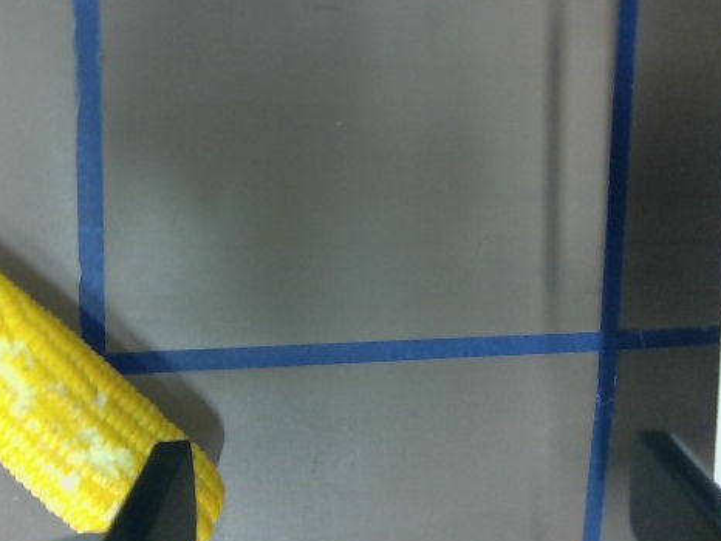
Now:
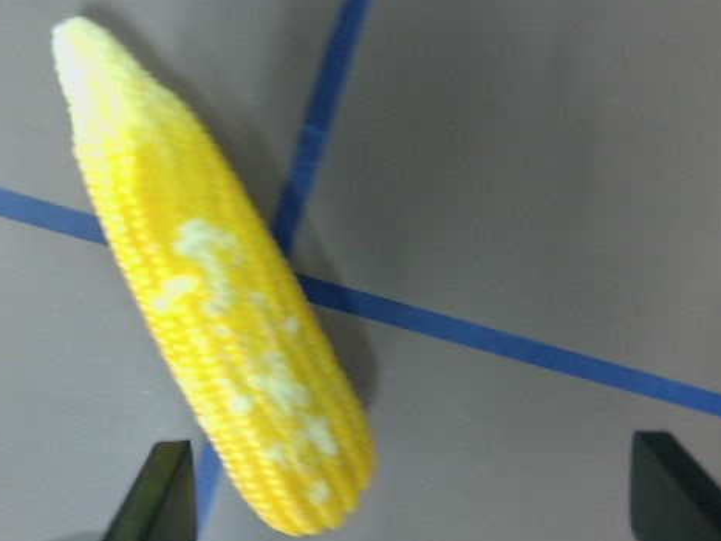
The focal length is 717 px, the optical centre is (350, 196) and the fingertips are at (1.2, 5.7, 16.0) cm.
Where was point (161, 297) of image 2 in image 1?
out of view
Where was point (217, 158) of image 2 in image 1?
out of view
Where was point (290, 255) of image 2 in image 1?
[103, 340]
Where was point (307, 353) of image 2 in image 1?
[124, 419]
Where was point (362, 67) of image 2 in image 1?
[112, 164]
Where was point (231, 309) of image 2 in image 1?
[37, 404]
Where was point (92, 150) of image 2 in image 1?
out of view
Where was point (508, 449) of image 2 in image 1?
[359, 441]
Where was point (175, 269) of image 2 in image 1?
out of view
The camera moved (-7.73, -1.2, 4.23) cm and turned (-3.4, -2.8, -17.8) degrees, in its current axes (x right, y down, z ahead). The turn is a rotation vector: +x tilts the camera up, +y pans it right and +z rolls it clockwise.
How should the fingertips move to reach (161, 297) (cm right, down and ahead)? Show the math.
Match in image 1: out of view, so can't triangulate
Estimated depth ≈ 22.1 cm
Right of the camera = (x - centre x) · depth / focal length = (161 - 350) · 22.1 / 717 = -5.8 cm
Down from the camera = (y - centre y) · depth / focal length = (297 - 196) · 22.1 / 717 = 3.1 cm
From the fingertips = (right, down, depth) - fingertips = (-5.8, 3.1, 22.1) - (1.2, 5.7, 16.0) = (-7.0, -2.6, 6.1) cm
If I closed now, would that point be between the fingertips? no
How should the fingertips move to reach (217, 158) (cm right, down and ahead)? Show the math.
Match in image 1: out of view, so can't triangulate
Estimated depth ≈ 22.9 cm
Right of the camera = (x - centre x) · depth / focal length = (217 - 350) · 22.9 / 717 = -4.2 cm
Down from the camera = (y - centre y) · depth / focal length = (158 - 196) · 22.9 / 717 = -1.2 cm
From the fingertips = (right, down, depth) - fingertips = (-4.2, -1.2, 22.9) - (1.2, 5.7, 16.0) = (-5.4, -6.9, 6.9) cm
If I closed now, would that point be between the fingertips? no
